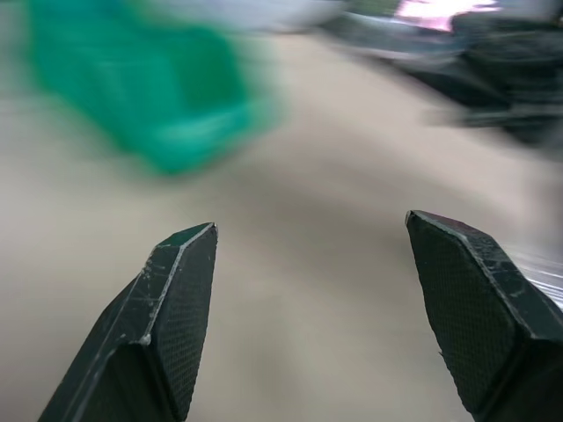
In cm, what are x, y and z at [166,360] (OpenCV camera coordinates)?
(-2.0, 2.6, 6.1)

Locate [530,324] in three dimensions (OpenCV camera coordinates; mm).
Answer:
(41, 18, 56)

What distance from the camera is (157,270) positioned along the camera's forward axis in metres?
0.068

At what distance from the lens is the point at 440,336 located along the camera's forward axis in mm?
81

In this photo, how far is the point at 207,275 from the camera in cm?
9.2

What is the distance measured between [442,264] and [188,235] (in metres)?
0.060

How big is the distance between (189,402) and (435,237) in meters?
0.066

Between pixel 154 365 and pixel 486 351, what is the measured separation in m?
0.060

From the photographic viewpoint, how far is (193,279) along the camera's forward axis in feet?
0.256

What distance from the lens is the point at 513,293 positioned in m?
0.061

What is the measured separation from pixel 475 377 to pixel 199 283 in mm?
62

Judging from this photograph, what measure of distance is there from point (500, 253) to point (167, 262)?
67 mm

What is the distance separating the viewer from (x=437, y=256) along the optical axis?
8.3cm

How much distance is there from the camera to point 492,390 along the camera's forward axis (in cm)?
6.3

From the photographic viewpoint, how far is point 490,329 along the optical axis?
0.205ft

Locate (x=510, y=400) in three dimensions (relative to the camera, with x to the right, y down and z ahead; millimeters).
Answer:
(41, 33, 61)

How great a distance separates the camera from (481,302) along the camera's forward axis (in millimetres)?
65
